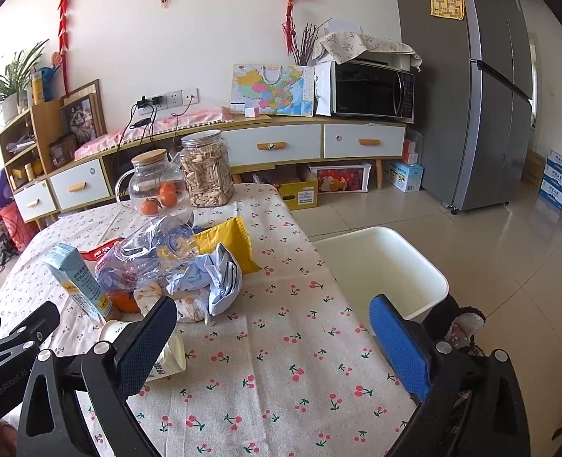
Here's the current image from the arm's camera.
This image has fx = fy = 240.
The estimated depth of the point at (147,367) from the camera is 6.9cm.
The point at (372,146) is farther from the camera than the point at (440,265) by 34.4cm.
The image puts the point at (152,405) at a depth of 15.0cm.
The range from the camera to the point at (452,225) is 93.4cm.
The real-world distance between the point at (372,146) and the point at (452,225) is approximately 56.3cm.
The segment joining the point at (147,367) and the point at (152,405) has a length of 15.5cm.
